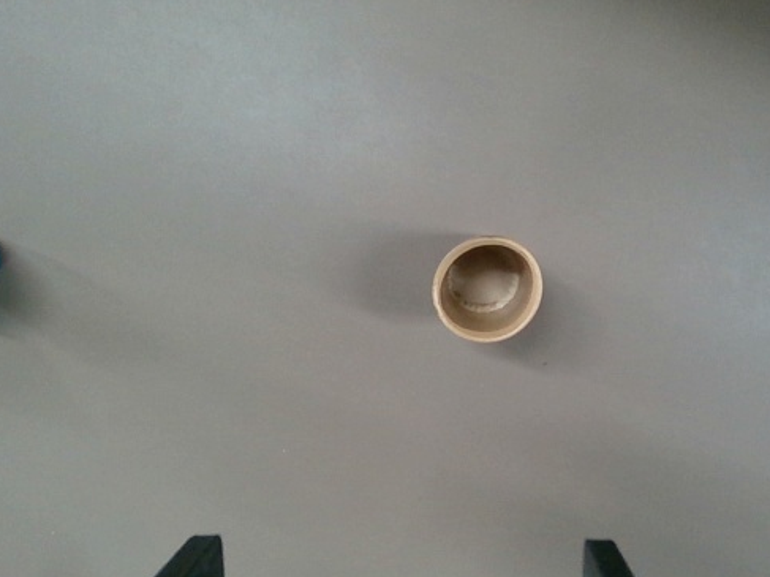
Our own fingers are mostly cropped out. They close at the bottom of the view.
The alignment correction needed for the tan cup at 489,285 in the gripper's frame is 52 mm right and 55 mm up.
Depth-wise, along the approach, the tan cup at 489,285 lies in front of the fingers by 420 mm.
